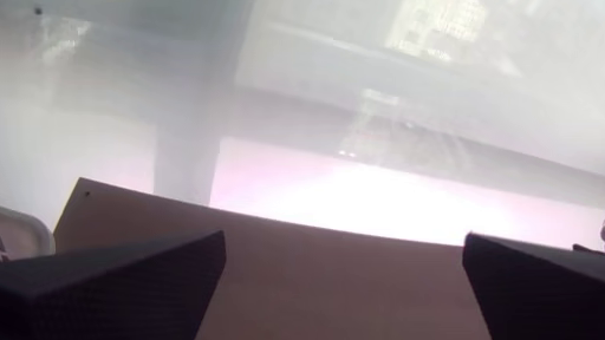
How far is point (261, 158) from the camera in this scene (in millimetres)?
680

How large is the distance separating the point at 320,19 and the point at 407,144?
26.2 centimetres

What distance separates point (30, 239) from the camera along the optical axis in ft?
1.41

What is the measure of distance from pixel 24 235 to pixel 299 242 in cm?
37.8

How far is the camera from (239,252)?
52.3 centimetres

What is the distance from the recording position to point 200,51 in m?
0.56

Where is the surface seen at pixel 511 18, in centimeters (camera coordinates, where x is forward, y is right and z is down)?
(52.0, 30.9, -22.5)

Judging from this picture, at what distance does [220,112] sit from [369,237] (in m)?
0.30

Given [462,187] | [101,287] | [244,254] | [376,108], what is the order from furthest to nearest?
1. [462,187]
2. [376,108]
3. [244,254]
4. [101,287]

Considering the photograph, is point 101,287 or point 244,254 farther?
point 244,254

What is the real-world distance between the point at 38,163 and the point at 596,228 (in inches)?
50.52

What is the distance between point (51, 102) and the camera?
600mm

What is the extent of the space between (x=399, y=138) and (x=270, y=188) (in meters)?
0.24

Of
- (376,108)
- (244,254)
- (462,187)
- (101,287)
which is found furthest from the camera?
(462,187)

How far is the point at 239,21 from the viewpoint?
0.53 meters

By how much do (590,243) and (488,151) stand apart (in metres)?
0.43

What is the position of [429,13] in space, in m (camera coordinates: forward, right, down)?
(0.523, 0.177, -0.220)

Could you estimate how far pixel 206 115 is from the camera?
62.4 cm

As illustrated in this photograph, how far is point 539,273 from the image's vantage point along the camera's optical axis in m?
0.07

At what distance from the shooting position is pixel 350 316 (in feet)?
1.61

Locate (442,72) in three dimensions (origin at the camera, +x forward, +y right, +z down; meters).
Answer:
(0.582, 0.212, -0.148)

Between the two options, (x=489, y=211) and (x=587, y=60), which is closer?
(x=587, y=60)

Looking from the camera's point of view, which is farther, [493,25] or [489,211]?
[489,211]
